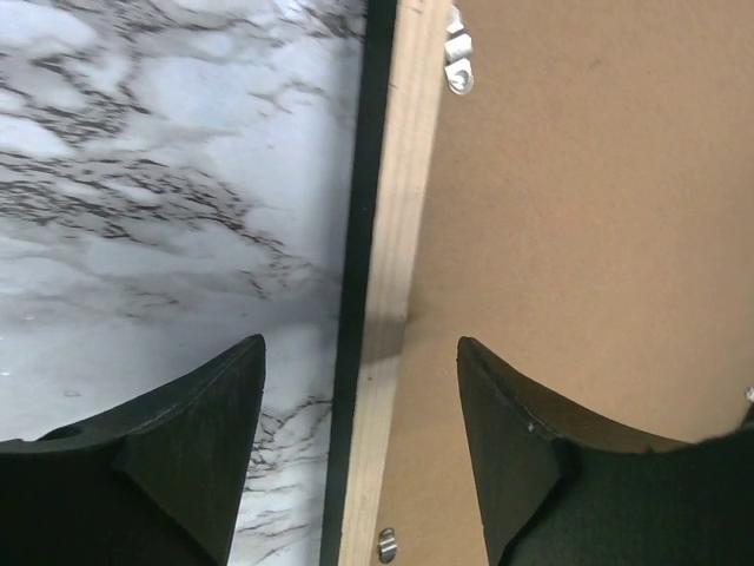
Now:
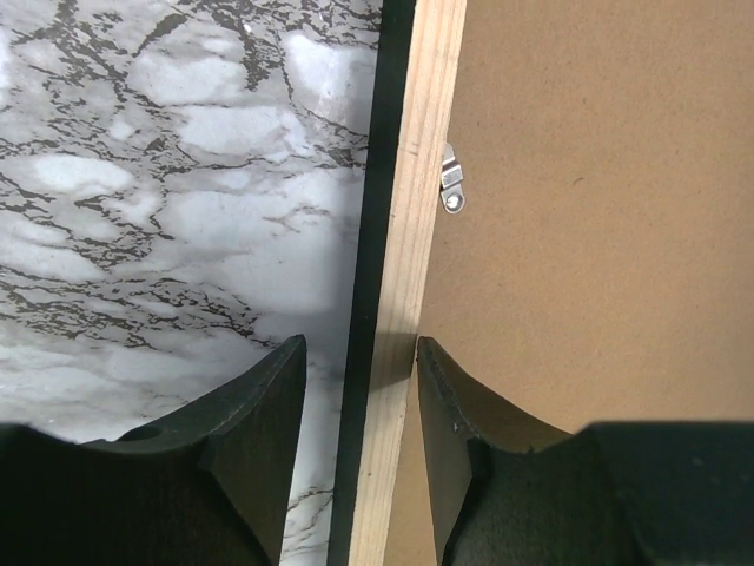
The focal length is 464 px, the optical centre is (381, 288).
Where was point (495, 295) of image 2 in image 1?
[501, 195]
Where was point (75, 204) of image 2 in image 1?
[32, 64]
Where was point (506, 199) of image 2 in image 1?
[516, 85]
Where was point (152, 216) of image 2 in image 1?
[123, 84]
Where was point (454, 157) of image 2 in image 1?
[462, 25]
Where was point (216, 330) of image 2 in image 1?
[202, 222]
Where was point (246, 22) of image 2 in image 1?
out of view
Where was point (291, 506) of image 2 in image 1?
[289, 416]
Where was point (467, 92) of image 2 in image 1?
out of view
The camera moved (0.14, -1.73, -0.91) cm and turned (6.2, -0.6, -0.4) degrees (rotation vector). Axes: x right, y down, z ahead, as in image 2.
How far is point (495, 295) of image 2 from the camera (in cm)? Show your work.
In image 1: (501, 195)
Lens distortion: small
Corrected for the turn = (501, 195) rotated by (-6.2, 0.6, 0.4) degrees = (505, 247)
Parallax in y = 247 − 295 = -48 px
Pixels from centre = 247 − 288 = -41 px
Depth = (focal length × move down − pixels from centre × move ahead) / parallax = (464 × (-1.73) − (-41) × (-0.91)) / (-48) = (-802.72 − 37.31) / (-48) = -840.03 / (-48) = 17.5 cm
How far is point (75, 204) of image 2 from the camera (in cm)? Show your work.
In image 1: (32, 64)
Lens distortion: small
Corrected for the turn = (32, 64) rotated by (-6.2, 0.6, 0.4) degrees = (56, 122)
Parallax in y = 122 − 204 = -82 px
Pixels from centre = 122 − 288 = -166 px
Depth = (focal length × move down − pixels from centre × move ahead) / parallax = (464 × (-1.73) − (-166) × (-0.91)) / (-82) = (-802.72 − 151.06) / (-82) = -953.78 / (-82) = 11.6 cm
